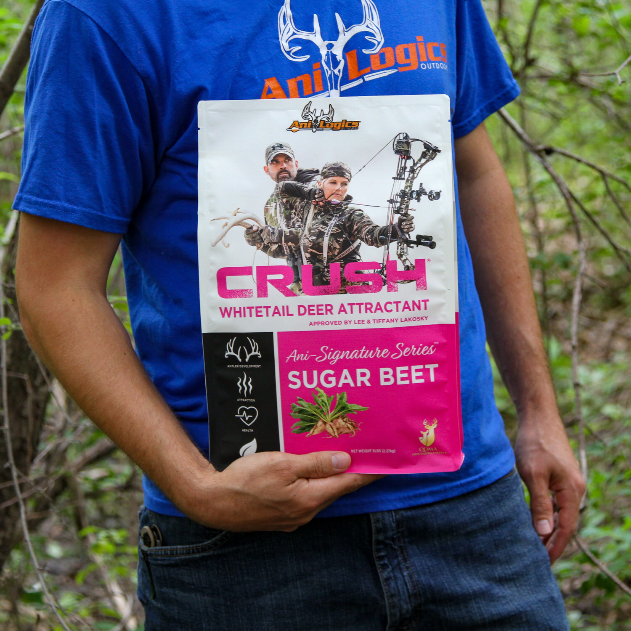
How far does the camera sit from the point at (286, 366)? Report lengths in cm.
~93.4 cm.
How far off is the white and pink packaging from whoever took this picture? Report lengths in cm.
~93.0 cm.
The point at (250, 405) further away than the point at (465, 110)? Return a boolean.
False
Estimate depth: the point at (208, 37). Report lengths in cm.
~95.5 cm.
